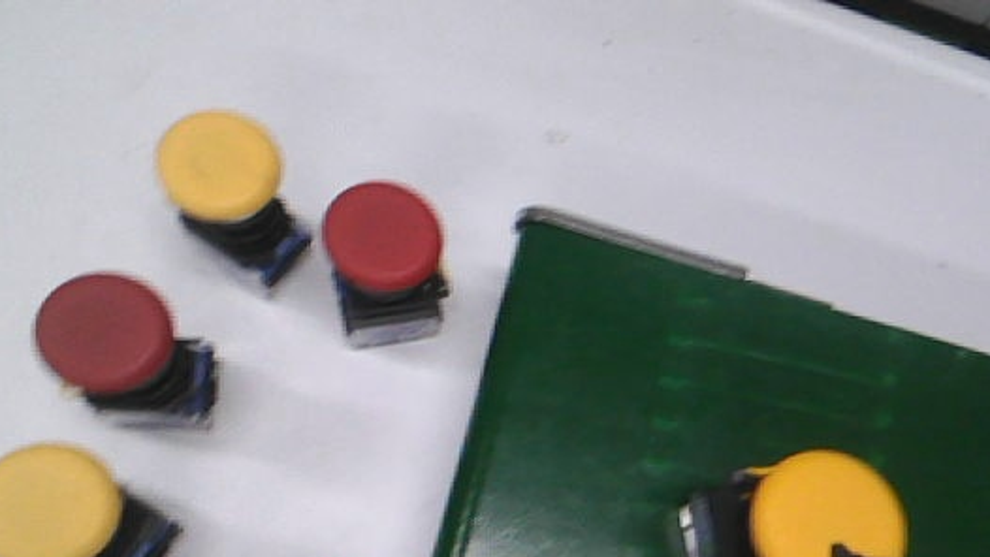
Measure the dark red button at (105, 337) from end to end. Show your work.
True size ≈ 3.6 cm
Endpoints: (105, 273), (105, 392)
Size in the image = 392 - 273 = 119 px
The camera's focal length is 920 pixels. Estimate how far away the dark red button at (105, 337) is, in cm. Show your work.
Depth = focal length · true size / size in the image = 920 · 3.6 / 119 = 27.8 cm
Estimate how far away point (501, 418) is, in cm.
29.4
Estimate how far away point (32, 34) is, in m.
0.37
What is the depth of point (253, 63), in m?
0.38
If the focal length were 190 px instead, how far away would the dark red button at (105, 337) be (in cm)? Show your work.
Depth = focal length · true size / size in the image = 190 · 3.6 / 119 = 5.7 cm
